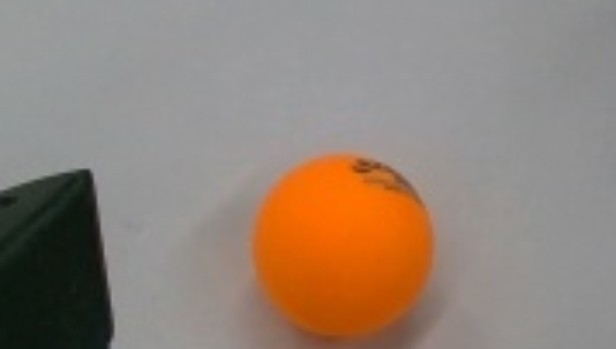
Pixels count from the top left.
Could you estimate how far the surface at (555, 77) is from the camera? approx. 9.2 in
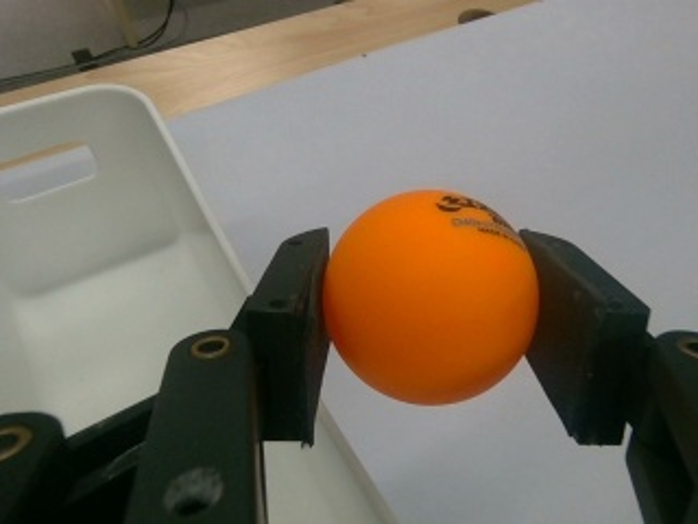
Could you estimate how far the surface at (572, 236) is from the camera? approx. 11.5 in
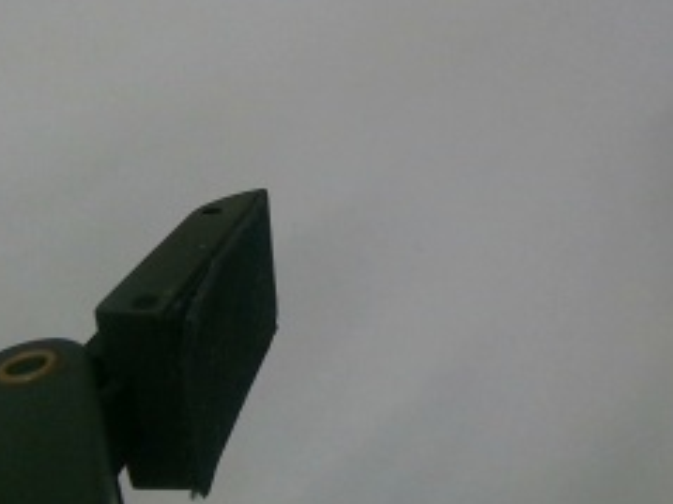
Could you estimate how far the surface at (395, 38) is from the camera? approx. 12.1 in
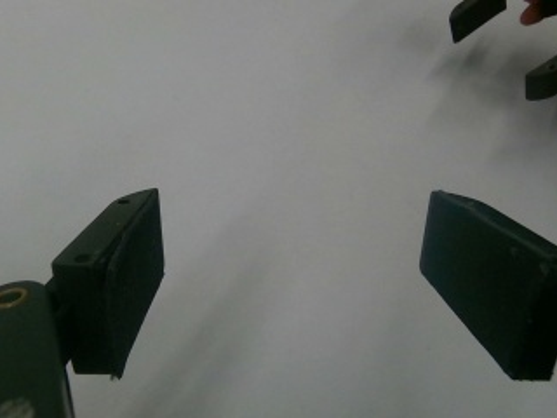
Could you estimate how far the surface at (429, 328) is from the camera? approx. 7.1 in
